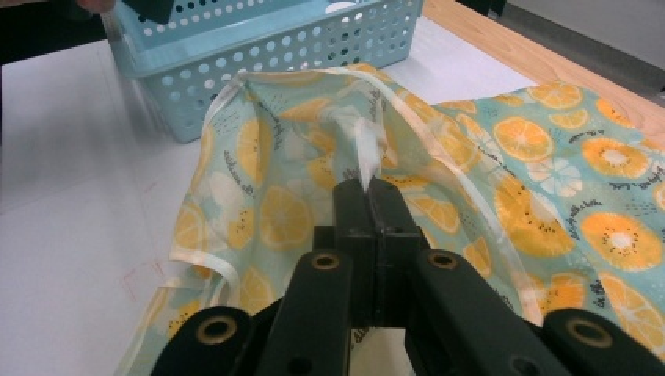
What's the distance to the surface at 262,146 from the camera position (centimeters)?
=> 19.6
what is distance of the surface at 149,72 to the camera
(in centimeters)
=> 25.2
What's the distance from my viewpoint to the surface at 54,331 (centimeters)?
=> 22.2
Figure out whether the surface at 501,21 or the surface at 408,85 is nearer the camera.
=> surface at 408,85
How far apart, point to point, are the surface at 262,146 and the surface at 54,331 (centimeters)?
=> 18.7
